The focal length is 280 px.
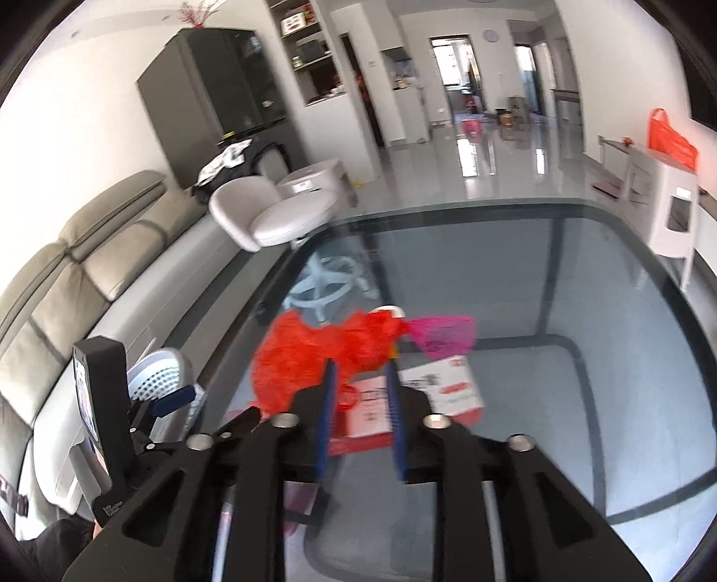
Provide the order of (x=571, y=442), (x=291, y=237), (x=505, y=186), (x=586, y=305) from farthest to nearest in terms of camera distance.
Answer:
1. (x=505, y=186)
2. (x=291, y=237)
3. (x=586, y=305)
4. (x=571, y=442)

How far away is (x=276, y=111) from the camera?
1.71 m

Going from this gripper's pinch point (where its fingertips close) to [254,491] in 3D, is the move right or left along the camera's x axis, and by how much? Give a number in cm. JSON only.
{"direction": "left", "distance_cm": 2.4}

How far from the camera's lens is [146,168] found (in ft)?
4.34

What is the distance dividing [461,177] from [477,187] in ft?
0.96

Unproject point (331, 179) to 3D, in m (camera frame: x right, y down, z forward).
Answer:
(-0.114, -0.521, 1.050)

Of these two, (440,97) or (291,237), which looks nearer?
(291,237)

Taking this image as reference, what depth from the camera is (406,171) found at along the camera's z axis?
97.03 inches

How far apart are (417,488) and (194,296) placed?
841 millimetres

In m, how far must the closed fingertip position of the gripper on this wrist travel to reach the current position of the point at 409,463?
0.07

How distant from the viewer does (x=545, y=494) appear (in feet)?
0.14

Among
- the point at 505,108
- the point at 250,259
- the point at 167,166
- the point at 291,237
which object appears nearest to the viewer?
the point at 291,237

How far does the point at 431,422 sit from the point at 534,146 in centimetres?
375.8

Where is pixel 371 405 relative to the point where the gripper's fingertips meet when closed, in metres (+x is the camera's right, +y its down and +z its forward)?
(0.008, 0.044, 0.083)

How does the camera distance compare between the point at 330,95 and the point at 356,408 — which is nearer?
the point at 356,408

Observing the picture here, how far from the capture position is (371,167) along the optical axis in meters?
2.18

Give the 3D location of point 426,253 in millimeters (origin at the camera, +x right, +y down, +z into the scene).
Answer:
(112, -88, 446)

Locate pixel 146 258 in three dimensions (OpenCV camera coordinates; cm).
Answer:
(-98.8, -22.2, 98.1)

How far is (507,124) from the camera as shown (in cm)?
339.1

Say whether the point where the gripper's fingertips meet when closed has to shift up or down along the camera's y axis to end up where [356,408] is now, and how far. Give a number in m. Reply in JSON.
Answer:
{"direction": "down", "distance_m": 0.047}

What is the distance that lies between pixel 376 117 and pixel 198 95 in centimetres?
276.1

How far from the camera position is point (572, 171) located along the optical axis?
1.74 meters

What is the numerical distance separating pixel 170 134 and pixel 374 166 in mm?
1714

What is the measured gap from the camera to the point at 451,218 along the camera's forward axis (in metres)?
0.51

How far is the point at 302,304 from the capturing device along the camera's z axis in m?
0.43

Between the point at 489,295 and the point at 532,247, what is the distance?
5.70 inches

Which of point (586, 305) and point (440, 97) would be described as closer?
point (586, 305)
